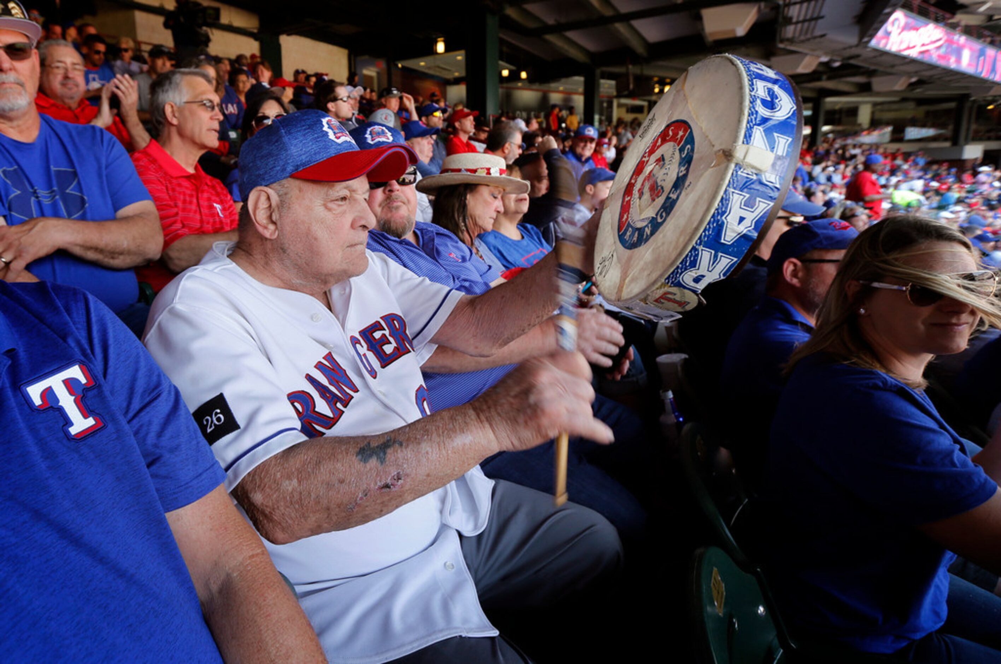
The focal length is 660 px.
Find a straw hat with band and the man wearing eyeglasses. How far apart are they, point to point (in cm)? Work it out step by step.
Straw hat with band: at (473, 173), depth ≈ 215.5 cm
Man wearing eyeglasses: at (778, 333), depth ≈ 149.8 cm
Gap in the image plane ≈ 89.4 cm
Depth gap = 215.5 - 149.8 = 65.7 cm
Distance = √(gap in the image plane² + depth gap²) = √(89.4² + 65.7²) = 110.9 cm
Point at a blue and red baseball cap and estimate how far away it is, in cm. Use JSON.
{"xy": [314, 154], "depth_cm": 101.4}
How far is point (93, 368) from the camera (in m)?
0.684
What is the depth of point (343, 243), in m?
1.041
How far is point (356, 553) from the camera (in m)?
0.911
